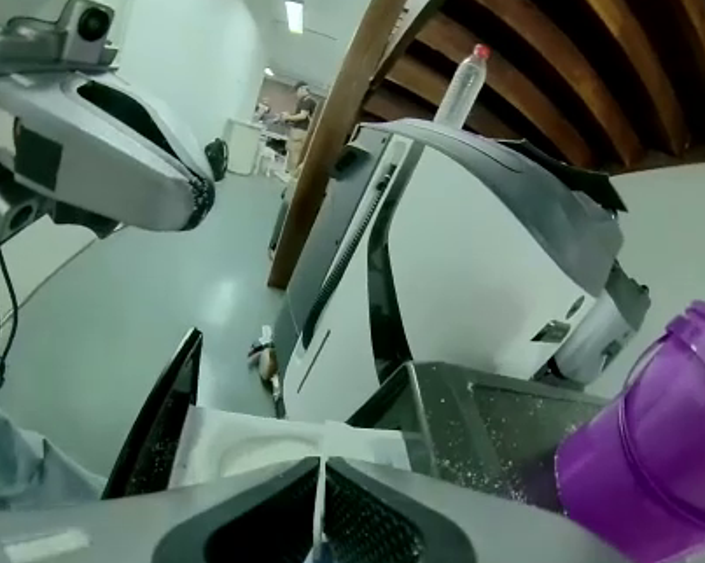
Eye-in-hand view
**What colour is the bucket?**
Purple

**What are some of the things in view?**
A bucket, a plastic bottle, a dark grey bin, a large white machine, a robot arm, wooden beams and a person

**Please compute the straight-line distance between the spot at (105, 317) and the spot seen at (237, 446).**
~58.8 inches

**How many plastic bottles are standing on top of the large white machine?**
There is one plastic bottle on top of it.

**What's the 3D distance the spot at (345, 142) to the spot at (369, 291)?**
~41.9 inches

**The spot seen at (237, 446) — depth?**
~5.1 inches

